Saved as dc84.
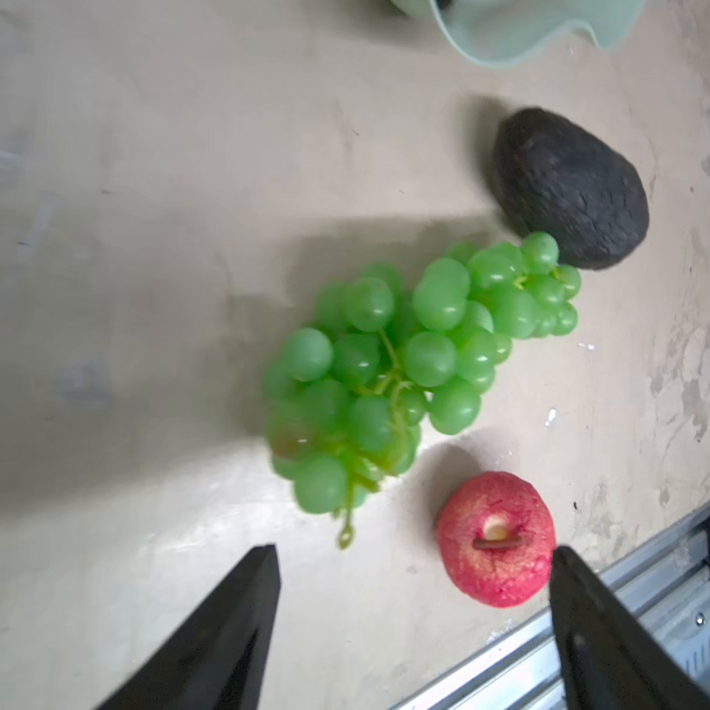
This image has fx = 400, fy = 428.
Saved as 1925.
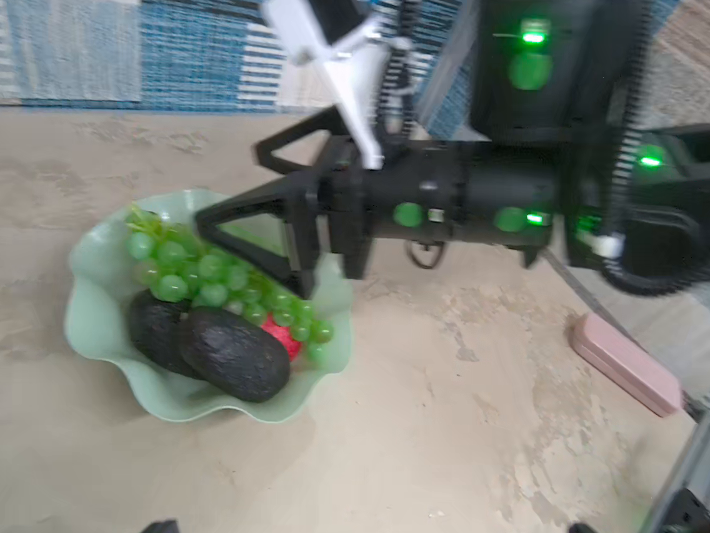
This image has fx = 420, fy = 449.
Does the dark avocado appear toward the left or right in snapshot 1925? Left.
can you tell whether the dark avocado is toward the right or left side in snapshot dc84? Right.
